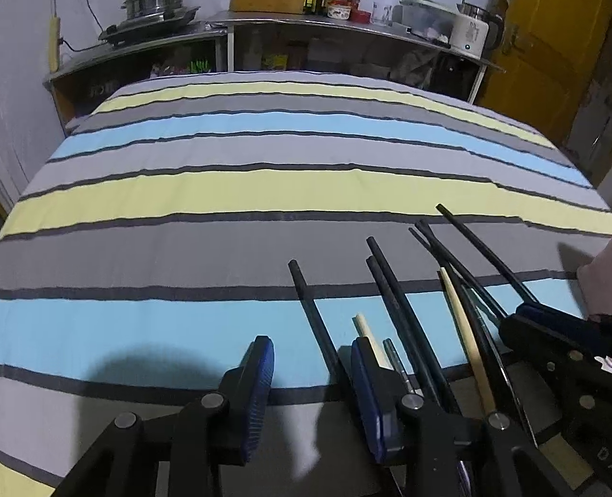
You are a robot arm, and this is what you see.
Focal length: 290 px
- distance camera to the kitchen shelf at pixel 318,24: 31 in
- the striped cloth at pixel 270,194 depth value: 7 in
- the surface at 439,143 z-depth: 10 in
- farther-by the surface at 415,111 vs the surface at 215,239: 6 in
